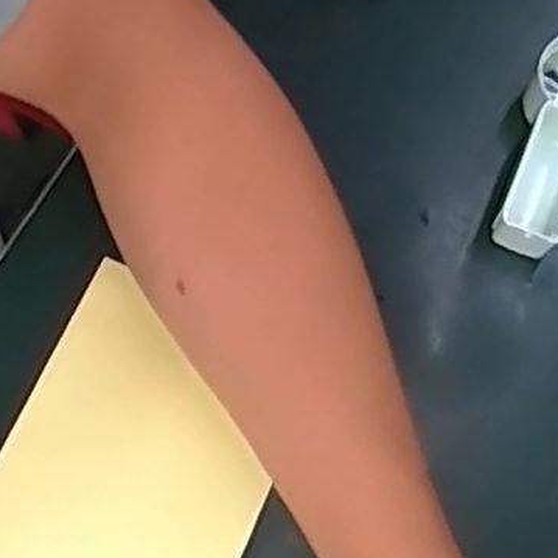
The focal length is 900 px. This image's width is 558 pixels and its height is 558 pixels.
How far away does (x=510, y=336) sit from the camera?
374 mm

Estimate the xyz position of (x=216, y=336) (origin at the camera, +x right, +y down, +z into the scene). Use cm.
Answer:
(-2.2, 2.0, 31.9)

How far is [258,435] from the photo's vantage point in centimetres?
32.3

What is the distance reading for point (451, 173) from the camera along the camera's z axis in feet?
1.284

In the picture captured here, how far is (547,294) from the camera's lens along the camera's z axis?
37.3 cm

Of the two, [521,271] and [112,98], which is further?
[521,271]

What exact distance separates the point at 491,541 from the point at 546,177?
14.7 cm

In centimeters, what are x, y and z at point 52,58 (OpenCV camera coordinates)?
(-7.7, -7.5, 30.5)

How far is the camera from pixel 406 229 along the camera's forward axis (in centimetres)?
38.2

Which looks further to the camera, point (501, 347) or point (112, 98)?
point (501, 347)

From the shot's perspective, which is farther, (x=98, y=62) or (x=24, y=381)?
(x=24, y=381)

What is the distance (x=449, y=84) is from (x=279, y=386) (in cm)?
17.2

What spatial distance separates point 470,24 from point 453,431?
18.4 centimetres

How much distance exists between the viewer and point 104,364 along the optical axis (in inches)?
14.97

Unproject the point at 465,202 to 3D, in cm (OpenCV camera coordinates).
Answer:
(8.0, -3.3, 38.5)

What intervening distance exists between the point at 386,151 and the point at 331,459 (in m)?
0.146

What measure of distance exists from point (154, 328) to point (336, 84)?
134 millimetres

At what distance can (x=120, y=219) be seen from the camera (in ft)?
1.103

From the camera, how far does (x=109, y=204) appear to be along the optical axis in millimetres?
342

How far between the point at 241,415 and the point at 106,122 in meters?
0.114

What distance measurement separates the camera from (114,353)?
1.246ft
